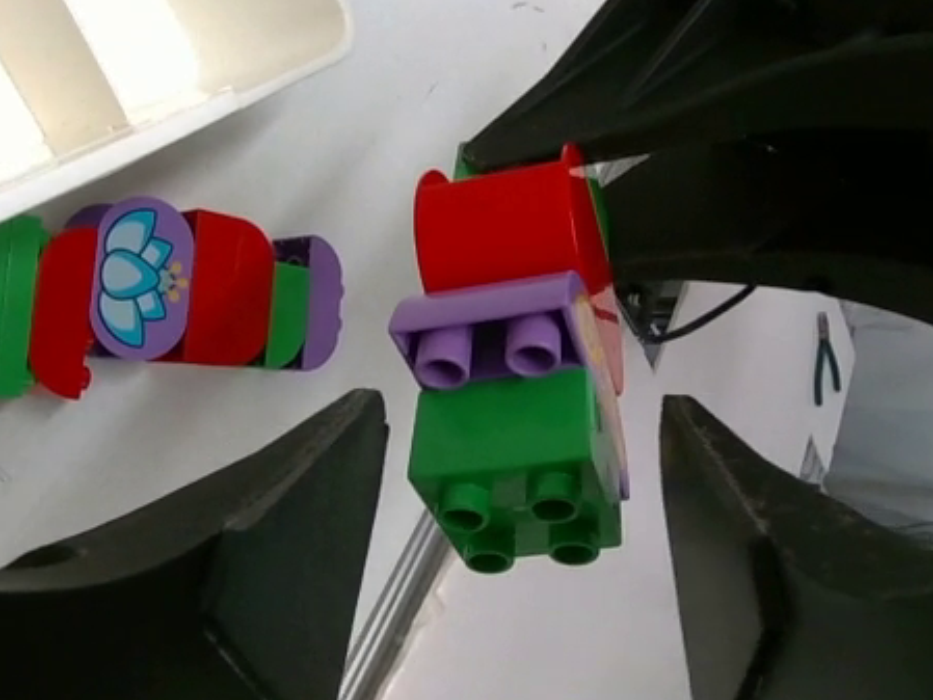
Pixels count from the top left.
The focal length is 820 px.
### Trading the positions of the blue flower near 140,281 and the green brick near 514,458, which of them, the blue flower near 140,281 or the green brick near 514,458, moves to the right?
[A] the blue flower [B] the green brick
[A]

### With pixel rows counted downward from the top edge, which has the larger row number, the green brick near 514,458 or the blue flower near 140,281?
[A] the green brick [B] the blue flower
[A]

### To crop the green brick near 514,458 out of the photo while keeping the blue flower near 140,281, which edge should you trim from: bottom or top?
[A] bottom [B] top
[A]

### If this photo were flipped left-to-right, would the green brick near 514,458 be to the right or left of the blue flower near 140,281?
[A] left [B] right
[A]

